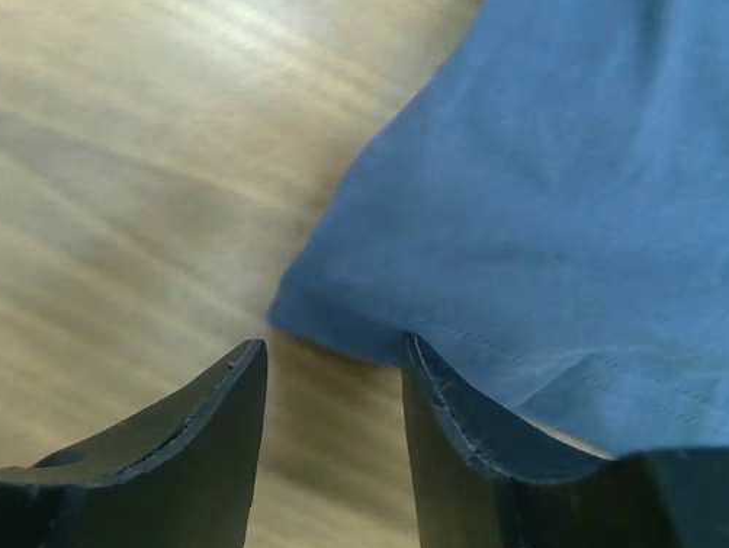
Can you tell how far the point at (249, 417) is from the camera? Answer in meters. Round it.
0.12 m
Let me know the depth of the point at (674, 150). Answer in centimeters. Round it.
15 cm
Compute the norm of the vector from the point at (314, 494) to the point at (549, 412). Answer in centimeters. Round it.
7 cm
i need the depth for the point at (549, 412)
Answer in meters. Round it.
0.17 m
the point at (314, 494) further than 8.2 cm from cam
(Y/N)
Y
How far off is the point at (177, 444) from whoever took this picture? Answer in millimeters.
80 mm
